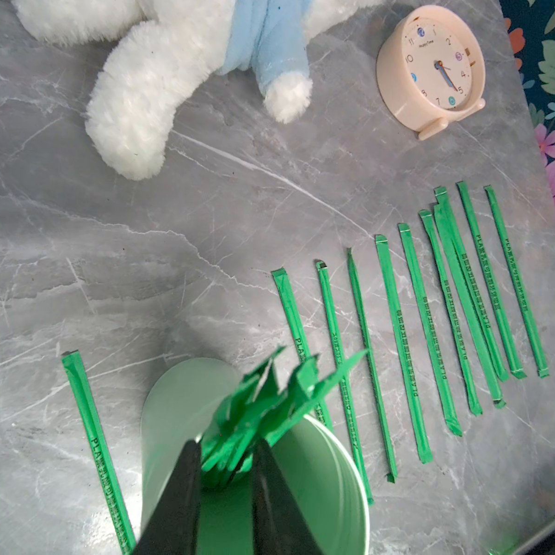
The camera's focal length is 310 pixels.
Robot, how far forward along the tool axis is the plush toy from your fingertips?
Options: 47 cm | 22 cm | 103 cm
22 cm
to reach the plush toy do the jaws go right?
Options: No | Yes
No
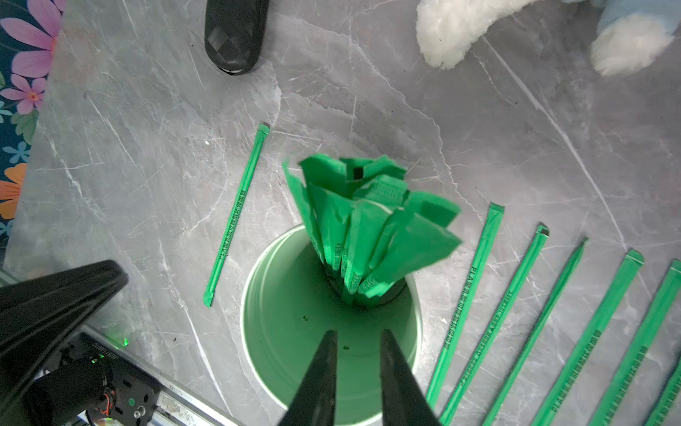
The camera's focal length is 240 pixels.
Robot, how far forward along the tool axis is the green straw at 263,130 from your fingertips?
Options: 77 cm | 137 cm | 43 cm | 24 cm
24 cm
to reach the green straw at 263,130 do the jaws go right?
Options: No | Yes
No
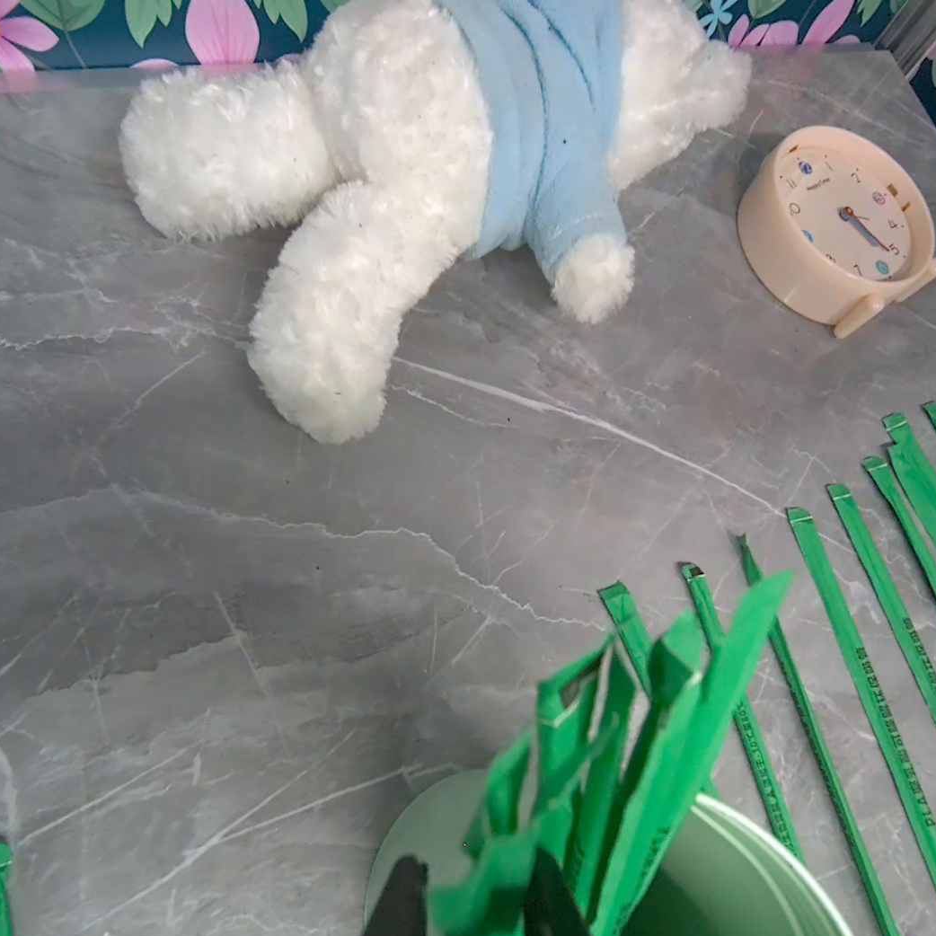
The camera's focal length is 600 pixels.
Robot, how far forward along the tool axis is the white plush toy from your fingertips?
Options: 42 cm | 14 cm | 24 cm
24 cm
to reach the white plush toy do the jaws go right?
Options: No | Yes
No
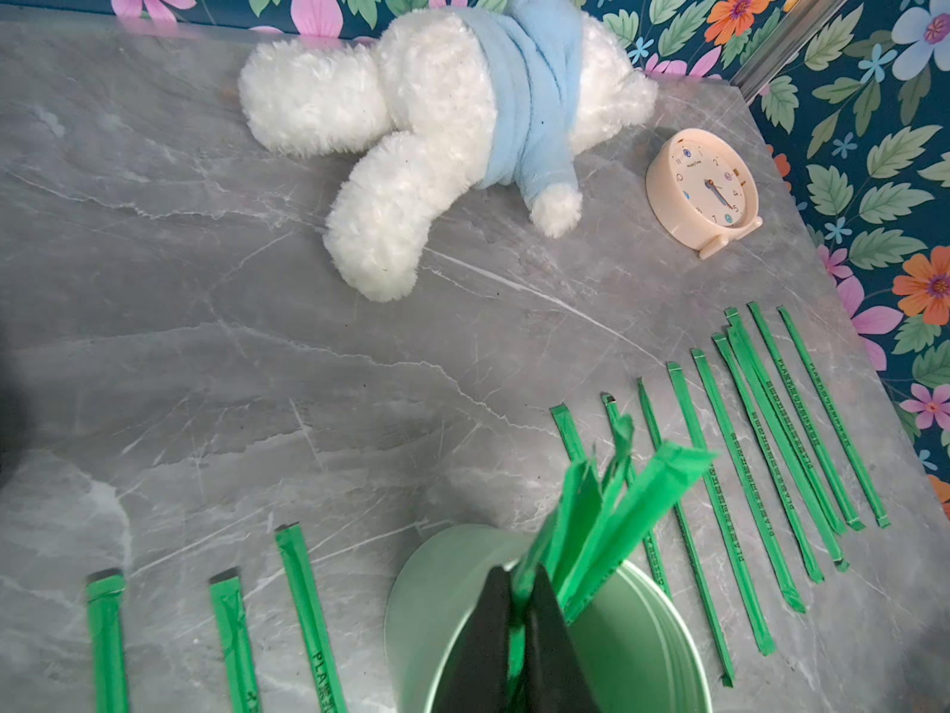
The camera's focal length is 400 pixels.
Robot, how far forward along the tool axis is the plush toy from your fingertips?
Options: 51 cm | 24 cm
24 cm
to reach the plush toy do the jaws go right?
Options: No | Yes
No
